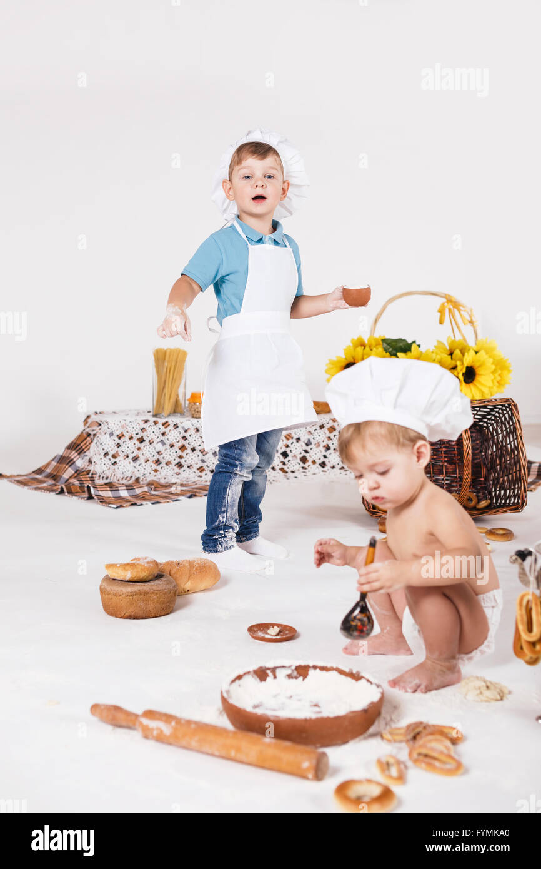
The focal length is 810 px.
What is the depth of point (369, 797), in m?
0.934
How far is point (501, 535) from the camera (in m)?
2.271
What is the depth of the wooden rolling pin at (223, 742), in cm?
102.1
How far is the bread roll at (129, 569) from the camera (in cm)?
163.8
